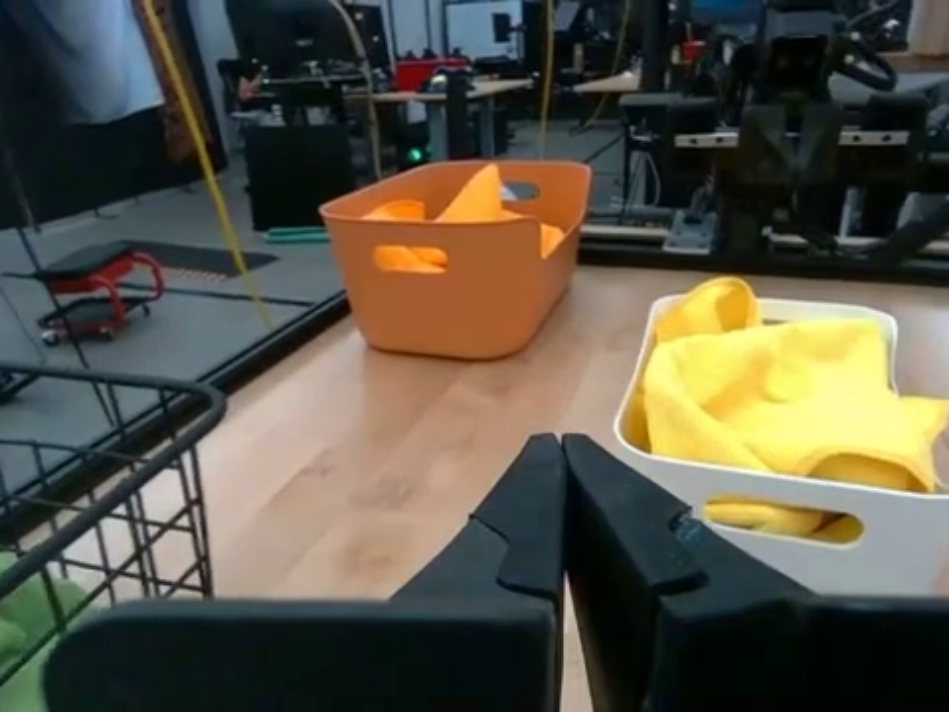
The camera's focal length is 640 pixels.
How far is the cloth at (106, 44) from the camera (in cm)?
507.5
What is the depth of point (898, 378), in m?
0.468
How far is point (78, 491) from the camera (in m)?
0.374
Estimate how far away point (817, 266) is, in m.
0.670
